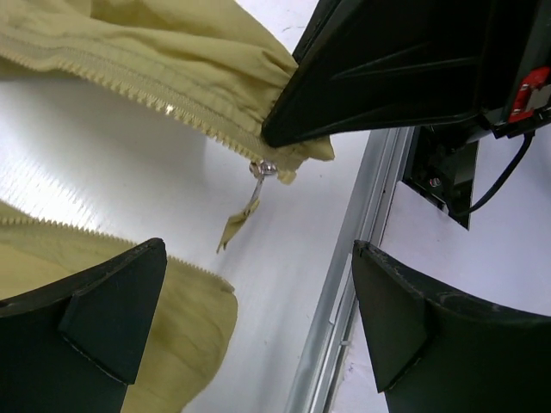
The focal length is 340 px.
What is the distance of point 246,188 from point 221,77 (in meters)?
0.184

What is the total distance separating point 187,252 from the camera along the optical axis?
27.4 centimetres

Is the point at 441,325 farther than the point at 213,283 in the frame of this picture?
No

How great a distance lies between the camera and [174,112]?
0.422ft

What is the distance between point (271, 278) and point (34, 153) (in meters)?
0.209

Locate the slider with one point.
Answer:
[261,169]

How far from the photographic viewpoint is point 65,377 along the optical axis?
79mm

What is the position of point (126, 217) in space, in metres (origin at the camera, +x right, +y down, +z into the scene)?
(-0.111, 0.006, 0.261)

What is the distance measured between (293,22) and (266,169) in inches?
12.06

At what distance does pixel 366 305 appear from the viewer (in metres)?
0.127

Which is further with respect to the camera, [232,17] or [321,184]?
[321,184]

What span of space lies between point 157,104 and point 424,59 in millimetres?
96

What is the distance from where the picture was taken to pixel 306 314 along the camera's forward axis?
0.999 ft

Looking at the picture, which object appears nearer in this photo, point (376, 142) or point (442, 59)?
point (442, 59)

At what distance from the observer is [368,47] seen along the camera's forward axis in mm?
113

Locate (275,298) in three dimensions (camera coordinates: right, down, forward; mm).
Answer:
(6, 78, 296)

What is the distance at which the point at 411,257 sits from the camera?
36.9 centimetres

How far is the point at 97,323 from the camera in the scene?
0.093 m
